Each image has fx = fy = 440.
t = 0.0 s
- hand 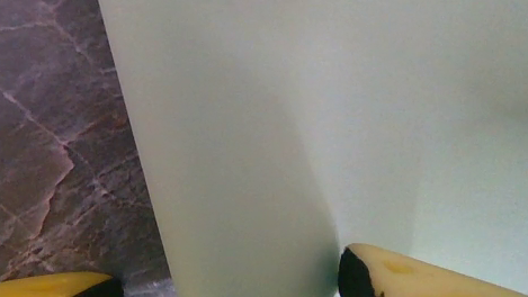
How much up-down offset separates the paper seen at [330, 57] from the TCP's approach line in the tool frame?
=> up: 44 millimetres
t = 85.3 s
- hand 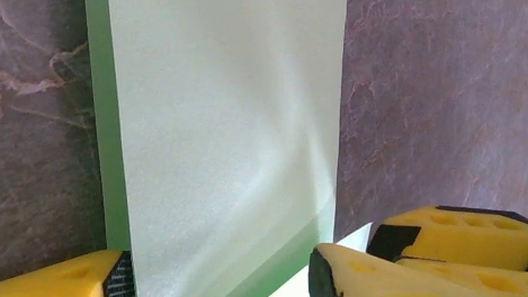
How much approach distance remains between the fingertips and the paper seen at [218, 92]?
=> 25 millimetres
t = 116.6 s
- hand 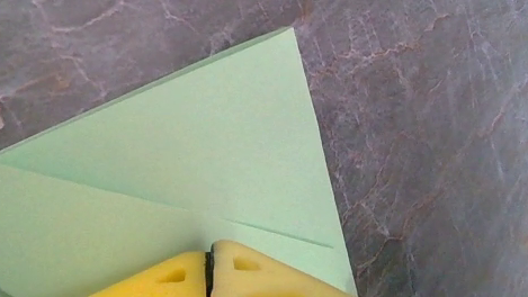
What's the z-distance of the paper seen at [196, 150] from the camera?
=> 92 millimetres
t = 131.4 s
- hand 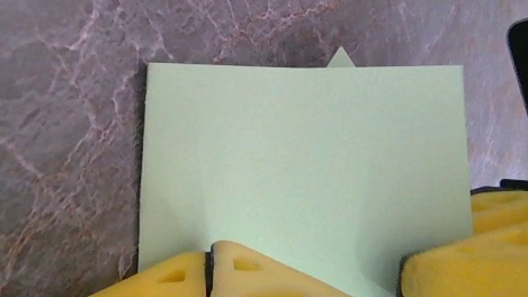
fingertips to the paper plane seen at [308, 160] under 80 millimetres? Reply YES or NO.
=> YES
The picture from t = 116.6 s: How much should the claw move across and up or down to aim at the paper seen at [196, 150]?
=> left: 5 millimetres, up: 23 millimetres
